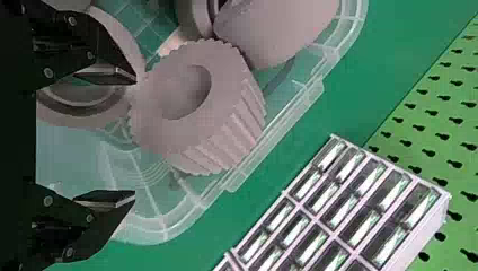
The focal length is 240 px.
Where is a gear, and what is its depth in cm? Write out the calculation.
Position in the image: (197, 112)
Edge pixels: (166, 159), (240, 56)
Apparent size = √((240 − 166)² + (159 − 56)²) = 127 px
Actual size ≈ 9.3 cm
Distance from the camera = focal length × actual size / apparent size = 240 × 9.3 / 127 = 17.6 cm
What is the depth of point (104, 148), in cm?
24.2
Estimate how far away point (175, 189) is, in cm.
22.2
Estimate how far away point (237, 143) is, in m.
0.182
